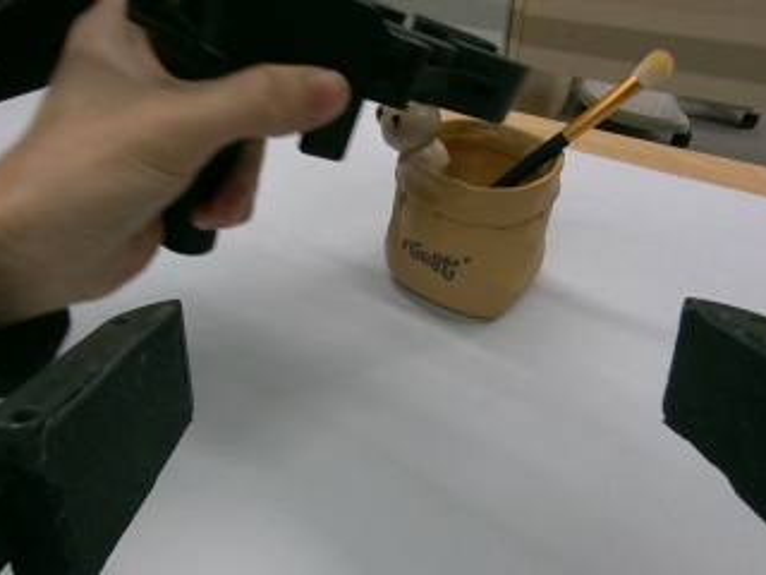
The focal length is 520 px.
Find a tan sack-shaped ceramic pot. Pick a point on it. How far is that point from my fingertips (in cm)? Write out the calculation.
Where the fingertips would meet: pixel (420, 317), depth ~ 11.2 cm
Tan sack-shaped ceramic pot: pixel (467, 228), depth ~ 23.4 cm
Ahead = object depth - fingertip depth = 23.4 - 11.2 = 12.2 cm
Right of the fingertips ~ 3.1 cm
Down from the fingertips ~ -3.3 cm
Straight-line distance = sqrt(ahead**2 + right**2 + down**2) = sqrt(12.2**2 + 3.1**2 + (-3.3)**2) = 13.0 cm
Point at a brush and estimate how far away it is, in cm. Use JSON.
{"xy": [654, 70], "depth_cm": 21.2}
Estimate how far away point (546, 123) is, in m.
0.497
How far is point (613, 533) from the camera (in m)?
0.183
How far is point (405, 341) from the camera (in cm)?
25.8
